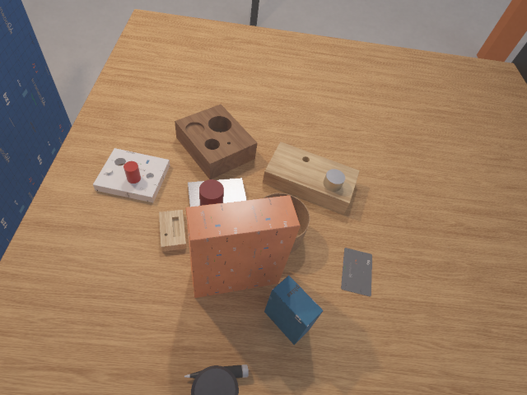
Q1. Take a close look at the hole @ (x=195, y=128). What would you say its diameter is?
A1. 3.9 centimetres.

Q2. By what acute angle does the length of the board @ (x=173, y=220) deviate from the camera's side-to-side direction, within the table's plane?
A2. 78 deg.

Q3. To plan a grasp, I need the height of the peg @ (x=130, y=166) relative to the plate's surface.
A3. 3.6 centimetres.

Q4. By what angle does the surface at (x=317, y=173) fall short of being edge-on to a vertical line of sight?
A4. 90 deg.

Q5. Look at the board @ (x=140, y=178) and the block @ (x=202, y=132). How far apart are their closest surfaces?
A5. 5.0 centimetres.

